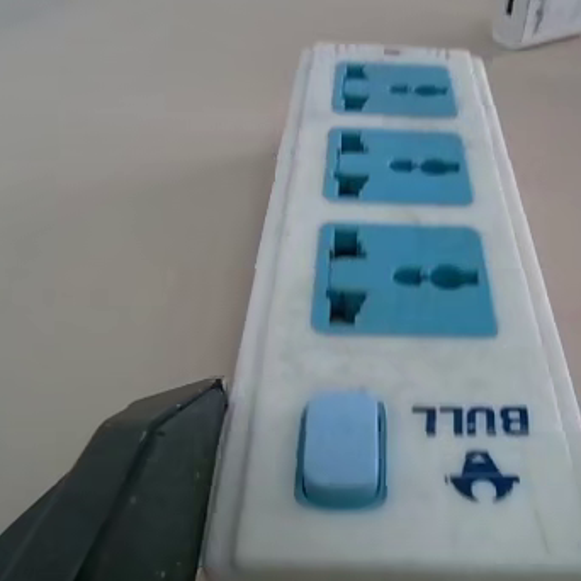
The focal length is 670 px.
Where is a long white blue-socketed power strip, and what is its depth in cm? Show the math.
Location: (415, 350)
Endpoints: (230, 408), (552, 318)
Size in the image = √((552 − 230)² + (408 − 318)²) = 334 px
Actual size ≈ 5.7 cm
Distance from the camera = focal length × actual size ÷ size in the image = 670 × 5.7 ÷ 334 = 11.4 cm
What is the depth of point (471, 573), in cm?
8.6
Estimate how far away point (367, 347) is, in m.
0.111
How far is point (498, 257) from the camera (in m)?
0.131
